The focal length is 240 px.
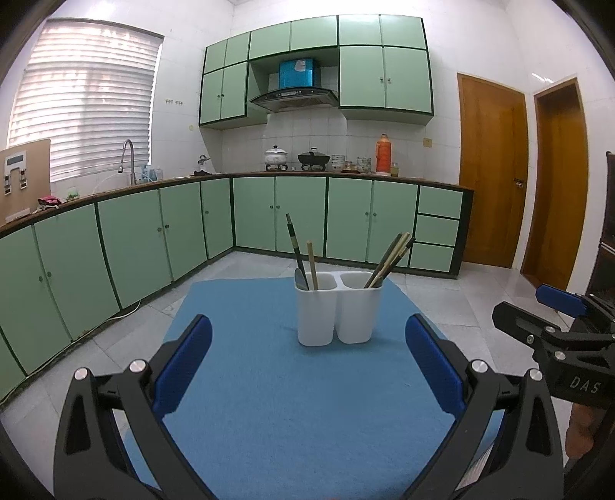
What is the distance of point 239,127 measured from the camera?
2.498 m

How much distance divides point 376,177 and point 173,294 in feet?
5.761

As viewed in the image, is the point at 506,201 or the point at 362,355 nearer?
the point at 362,355

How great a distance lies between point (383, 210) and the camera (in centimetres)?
180.1

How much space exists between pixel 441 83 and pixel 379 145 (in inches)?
46.05

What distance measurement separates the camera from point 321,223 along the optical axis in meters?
2.006

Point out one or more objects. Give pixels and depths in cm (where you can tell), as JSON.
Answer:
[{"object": "blue-covered table", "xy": [288, 403], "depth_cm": 29.4}, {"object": "white two-compartment holder", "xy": [338, 312], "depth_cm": 40.7}, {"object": "dark spoon", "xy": [298, 254]}, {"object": "wooden-handled utensil", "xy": [313, 265], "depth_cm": 33.4}, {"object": "sink tap", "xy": [132, 161], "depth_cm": 140.3}]

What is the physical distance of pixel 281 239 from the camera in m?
2.179

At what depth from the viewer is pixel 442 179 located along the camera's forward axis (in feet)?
6.613

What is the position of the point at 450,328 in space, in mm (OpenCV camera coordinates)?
(856, 454, 1195)

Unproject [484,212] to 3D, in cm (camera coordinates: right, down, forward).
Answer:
(184.8, -42.8, 197.2)

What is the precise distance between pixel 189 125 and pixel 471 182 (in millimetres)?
3009

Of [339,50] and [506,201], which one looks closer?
[339,50]

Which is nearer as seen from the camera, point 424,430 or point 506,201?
point 424,430

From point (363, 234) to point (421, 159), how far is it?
40.33 inches

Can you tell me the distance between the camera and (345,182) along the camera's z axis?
182.2 centimetres

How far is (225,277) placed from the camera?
1.794 m

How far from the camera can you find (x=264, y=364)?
36.8 cm
